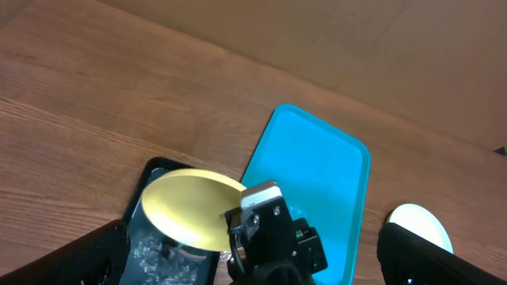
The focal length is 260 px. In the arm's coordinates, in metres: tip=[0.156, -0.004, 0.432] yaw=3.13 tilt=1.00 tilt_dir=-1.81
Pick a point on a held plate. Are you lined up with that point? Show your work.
Held plate: pixel (190, 210)
Going straight down, the gripper lands at: (173, 274)
Error right in the picture ≈ 0.003 m
Error up in the picture ≈ 0.083 m
Picture right, in the arm's axes = (cos(yaw), sin(yaw)) = (cos(3.13), sin(3.13)) = (-1.000, 0.012)
Picture up, in the arm's axes = (-sin(yaw), cos(yaw)) = (-0.012, -1.000)
Move = error right × picture right + error up × picture up = 0.003 × (-1.000, 0.012) + 0.083 × (-0.012, -1.000) = (-0.004, -0.083) m
Goal = tip + move = (0.156, -0.004) + (-0.004, -0.083) = (0.152, -0.087) m
Distance to move = √((-0.004)² + (-0.083)²) = 0.083 m
Lined up (within 0.02 m)? 0.083 ≥ 0.02, so no
